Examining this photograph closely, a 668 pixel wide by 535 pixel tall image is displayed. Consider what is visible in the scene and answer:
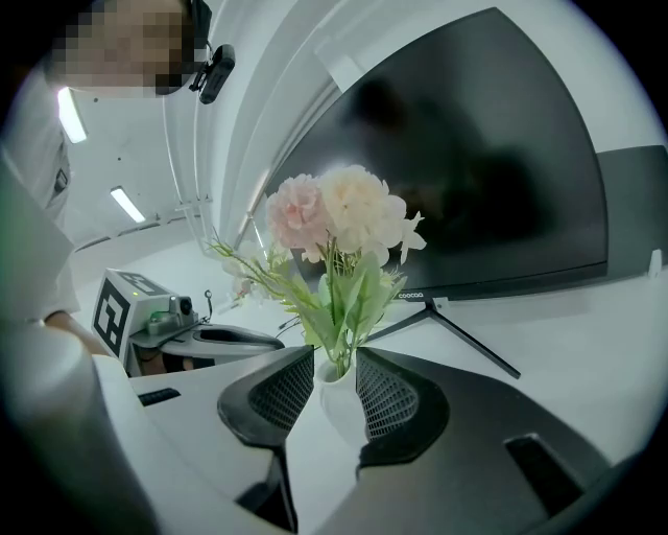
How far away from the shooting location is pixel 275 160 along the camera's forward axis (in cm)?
101.7

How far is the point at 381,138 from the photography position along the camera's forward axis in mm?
177

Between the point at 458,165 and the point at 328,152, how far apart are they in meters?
0.202

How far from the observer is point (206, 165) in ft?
3.075

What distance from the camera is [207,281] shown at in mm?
2711

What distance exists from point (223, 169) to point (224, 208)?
26.02 inches

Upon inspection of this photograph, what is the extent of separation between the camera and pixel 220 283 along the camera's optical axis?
2825 millimetres

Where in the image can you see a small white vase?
[336, 401]

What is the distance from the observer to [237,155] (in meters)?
0.949

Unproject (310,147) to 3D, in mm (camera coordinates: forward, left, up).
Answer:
(254, 47, 223)

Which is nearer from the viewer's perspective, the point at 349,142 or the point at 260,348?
the point at 260,348

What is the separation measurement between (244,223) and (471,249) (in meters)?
2.310

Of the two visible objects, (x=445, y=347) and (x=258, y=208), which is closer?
(x=445, y=347)

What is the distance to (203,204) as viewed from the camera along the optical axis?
1.338 meters

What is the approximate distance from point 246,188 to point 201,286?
2.581 meters

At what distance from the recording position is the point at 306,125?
2.368 ft

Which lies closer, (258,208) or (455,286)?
(455,286)

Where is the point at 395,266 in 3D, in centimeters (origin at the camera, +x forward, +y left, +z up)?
(25.0, -9.8, -0.1)
